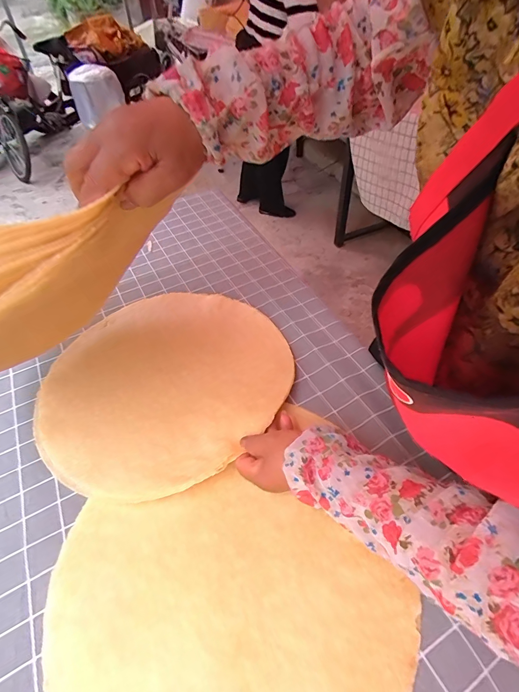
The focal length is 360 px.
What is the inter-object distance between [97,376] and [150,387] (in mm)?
83

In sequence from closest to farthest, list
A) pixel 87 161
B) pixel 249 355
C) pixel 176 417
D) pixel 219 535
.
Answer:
pixel 87 161
pixel 219 535
pixel 176 417
pixel 249 355

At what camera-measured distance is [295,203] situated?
2.329 meters

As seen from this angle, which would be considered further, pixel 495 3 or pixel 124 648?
pixel 124 648

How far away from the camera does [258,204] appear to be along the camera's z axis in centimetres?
216.9

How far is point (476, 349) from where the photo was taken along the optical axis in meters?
0.193

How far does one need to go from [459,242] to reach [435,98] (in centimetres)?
9.7

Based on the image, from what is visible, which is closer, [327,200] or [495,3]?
[495,3]

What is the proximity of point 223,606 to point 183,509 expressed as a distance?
10.4 cm

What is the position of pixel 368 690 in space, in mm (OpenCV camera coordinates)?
(92, 291, 307)

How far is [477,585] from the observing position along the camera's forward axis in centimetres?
23.6

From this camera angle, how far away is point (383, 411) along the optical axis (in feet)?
1.603

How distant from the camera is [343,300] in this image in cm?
173.5

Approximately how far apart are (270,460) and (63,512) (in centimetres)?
25.5

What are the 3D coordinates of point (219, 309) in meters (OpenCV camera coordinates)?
(-0.071, -0.065, 0.641)

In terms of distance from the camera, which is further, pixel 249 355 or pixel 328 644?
pixel 249 355

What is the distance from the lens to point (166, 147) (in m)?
0.276

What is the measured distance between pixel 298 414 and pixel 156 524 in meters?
0.219

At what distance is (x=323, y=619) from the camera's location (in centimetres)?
34.2

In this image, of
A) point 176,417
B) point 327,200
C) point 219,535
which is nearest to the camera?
point 219,535

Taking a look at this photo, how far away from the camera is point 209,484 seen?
1.414 feet

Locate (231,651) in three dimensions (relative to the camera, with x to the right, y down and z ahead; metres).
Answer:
(-0.025, 0.277, 0.330)

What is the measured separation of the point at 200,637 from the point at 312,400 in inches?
11.48
